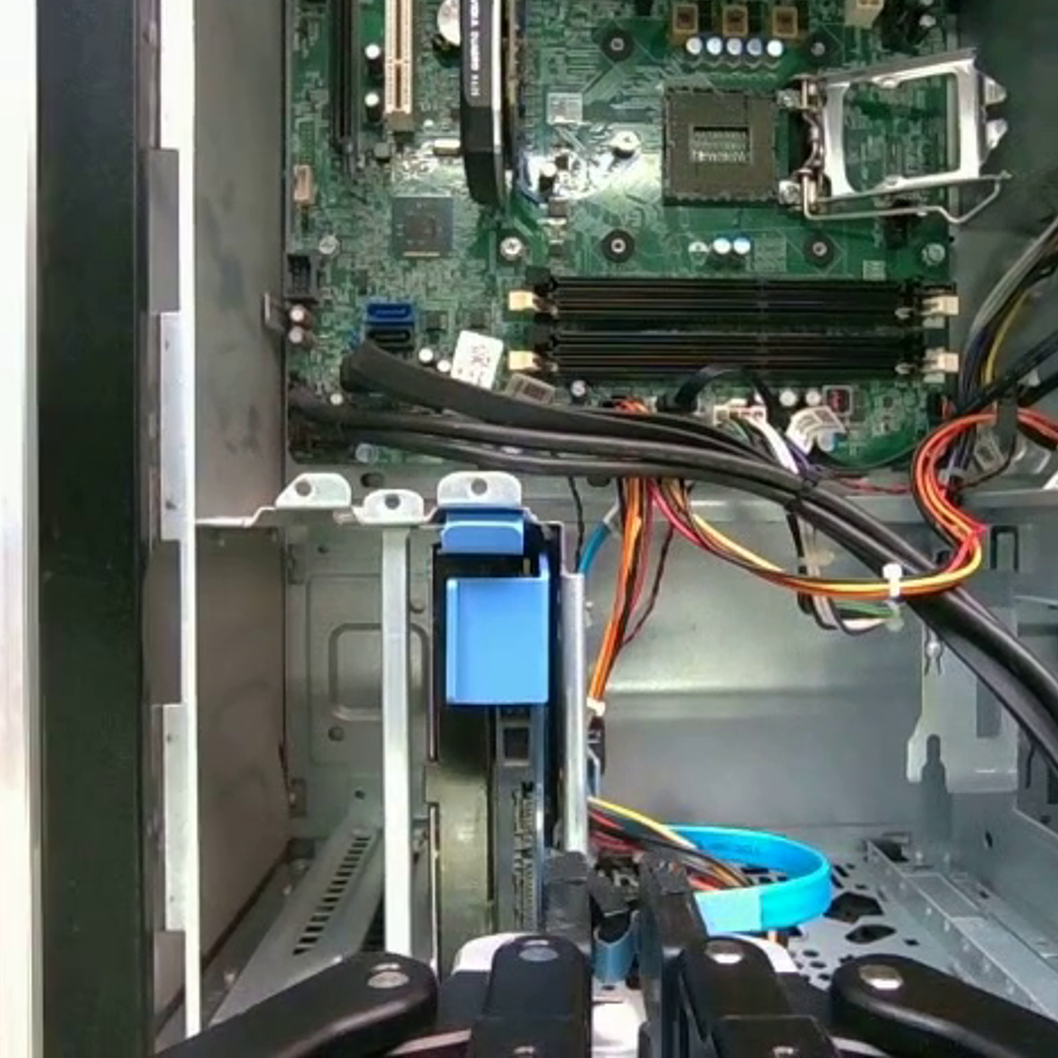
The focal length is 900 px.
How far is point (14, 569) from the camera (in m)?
0.337
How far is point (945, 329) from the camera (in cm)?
32.1
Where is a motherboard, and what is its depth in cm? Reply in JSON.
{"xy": [556, 173], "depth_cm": 32.7}
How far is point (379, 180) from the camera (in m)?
0.325
